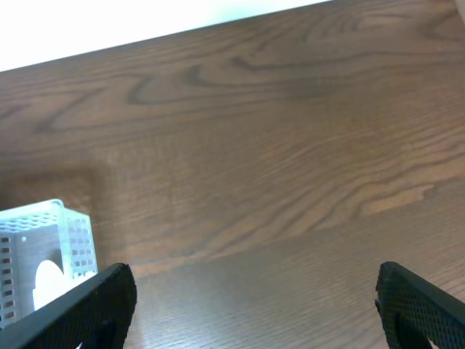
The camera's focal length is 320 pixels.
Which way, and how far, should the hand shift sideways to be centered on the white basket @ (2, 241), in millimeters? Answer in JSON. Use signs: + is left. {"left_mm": 323}
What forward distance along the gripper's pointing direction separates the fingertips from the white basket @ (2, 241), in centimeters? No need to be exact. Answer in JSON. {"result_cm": 26}
